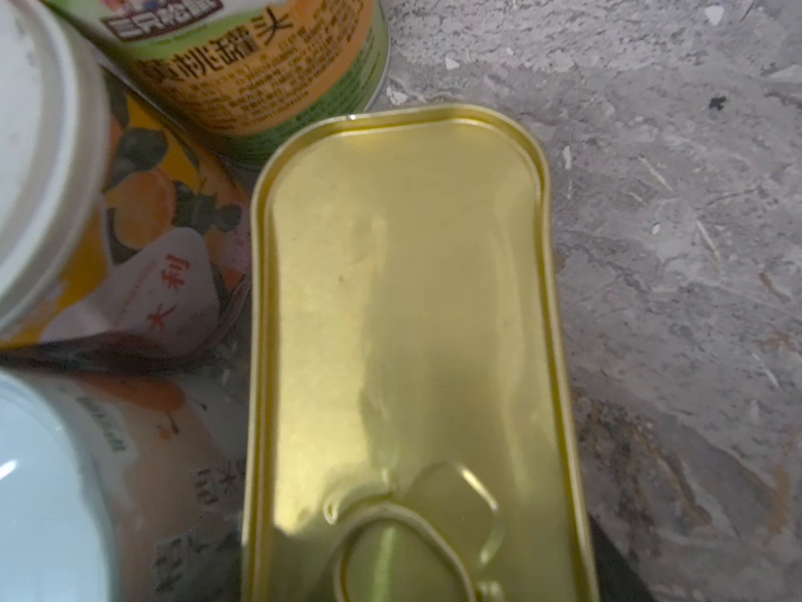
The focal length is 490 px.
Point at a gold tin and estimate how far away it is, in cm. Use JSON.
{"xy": [419, 573], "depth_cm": 7.2}
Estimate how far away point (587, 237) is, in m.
0.133
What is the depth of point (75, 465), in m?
0.078
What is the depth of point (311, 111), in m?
0.132
